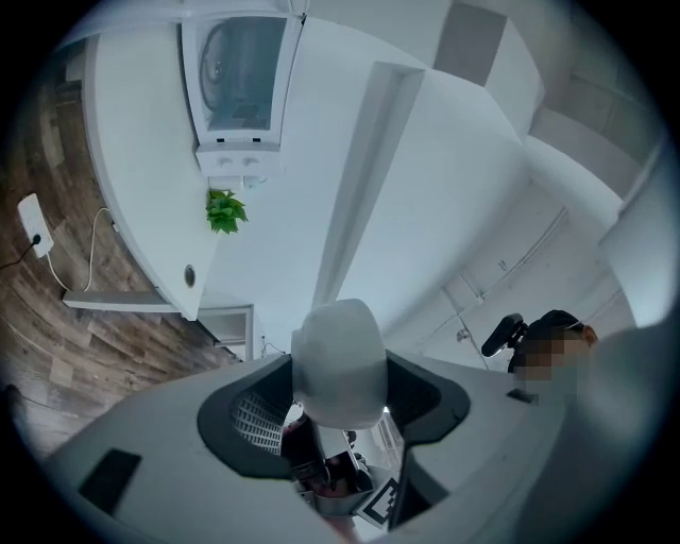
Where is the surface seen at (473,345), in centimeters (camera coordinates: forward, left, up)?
(144.4, -156.9, -86.3)

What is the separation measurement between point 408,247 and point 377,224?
1.249 ft

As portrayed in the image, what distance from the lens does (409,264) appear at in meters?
1.288

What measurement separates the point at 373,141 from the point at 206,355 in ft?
8.237

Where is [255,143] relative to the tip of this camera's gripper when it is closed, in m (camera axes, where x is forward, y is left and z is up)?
(0.227, 0.235, 0.403)

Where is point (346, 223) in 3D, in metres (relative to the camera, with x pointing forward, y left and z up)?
(0.999, -0.052, 0.312)

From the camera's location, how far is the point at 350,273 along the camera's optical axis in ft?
3.804

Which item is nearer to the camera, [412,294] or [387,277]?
[387,277]

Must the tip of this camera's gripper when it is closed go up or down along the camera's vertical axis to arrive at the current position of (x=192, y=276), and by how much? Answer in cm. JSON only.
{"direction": "up", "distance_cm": 4.0}

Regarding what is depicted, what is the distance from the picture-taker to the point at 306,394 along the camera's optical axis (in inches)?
3.41

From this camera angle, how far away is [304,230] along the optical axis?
952mm

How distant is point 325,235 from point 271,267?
1.499 feet

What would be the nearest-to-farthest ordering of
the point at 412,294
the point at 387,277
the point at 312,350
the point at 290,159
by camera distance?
the point at 312,350, the point at 290,159, the point at 387,277, the point at 412,294

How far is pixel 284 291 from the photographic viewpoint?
4.466 feet

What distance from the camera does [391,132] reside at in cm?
56.6

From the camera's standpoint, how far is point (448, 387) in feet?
0.166

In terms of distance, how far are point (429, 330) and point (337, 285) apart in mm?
1725

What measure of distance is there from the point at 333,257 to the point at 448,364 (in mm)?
1157

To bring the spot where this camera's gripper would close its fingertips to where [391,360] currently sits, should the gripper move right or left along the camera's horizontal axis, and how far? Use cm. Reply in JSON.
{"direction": "right", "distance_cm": 2.3}

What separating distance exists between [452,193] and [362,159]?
596mm

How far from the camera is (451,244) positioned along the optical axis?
1.244m

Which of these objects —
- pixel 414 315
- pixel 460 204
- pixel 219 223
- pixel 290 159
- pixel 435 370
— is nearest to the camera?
pixel 435 370

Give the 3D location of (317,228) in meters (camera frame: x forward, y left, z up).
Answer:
(0.971, 0.135, 0.269)

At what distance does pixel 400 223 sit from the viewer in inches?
35.87

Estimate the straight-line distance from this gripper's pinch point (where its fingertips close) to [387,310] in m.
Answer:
2.039

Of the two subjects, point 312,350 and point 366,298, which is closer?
point 312,350

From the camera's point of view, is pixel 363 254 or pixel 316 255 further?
pixel 316 255
